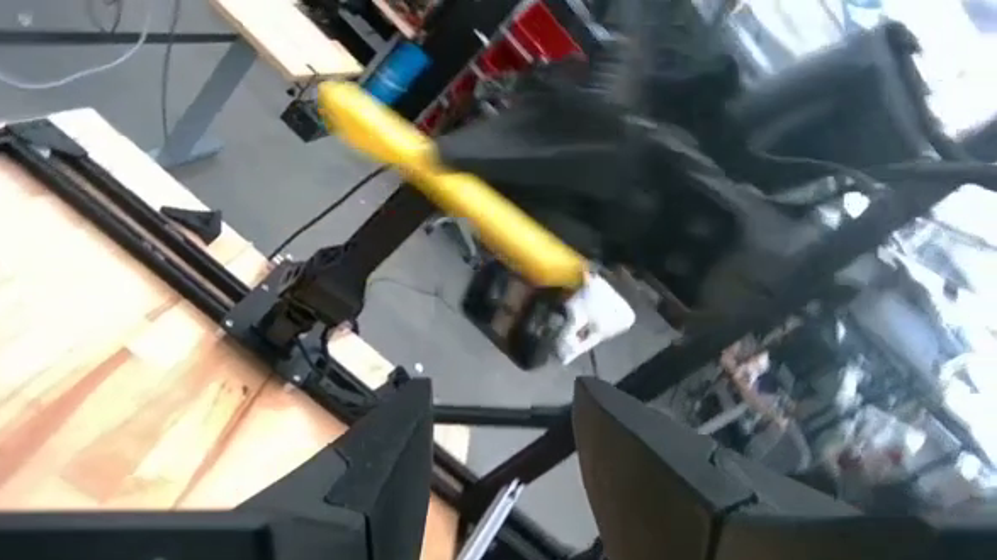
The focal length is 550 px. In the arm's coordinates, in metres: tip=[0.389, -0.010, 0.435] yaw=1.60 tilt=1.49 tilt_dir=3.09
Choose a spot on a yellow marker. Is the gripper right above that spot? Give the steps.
Yellow marker: pixel (364, 124)
Where the gripper would land: below the image
Gap right in the image ≈ -0.057 m
Gap up in the image ≈ 0.123 m
Image right, in the arm's axes = (cos(yaw), sin(yaw)) = (cos(1.60), sin(1.60)) = (-0.029, 1.000)
Image up, in the arm's axes = (-sin(yaw), cos(yaw)) = (-1.000, -0.029)
Move = gap right × image right + gap up × image up = -0.057 × (-0.029, 1.000) + 0.123 × (-1.000, -0.029) = (-0.121, -0.061) m
New position = tip + move = (0.389, -0.010) + (-0.121, -0.061) = (0.268, -0.071) m
Length of the move = √((-0.121)² + (-0.061)²) = 0.136 m
Lined up (within 0.02 m)? 0.136 ≥ 0.02, so no
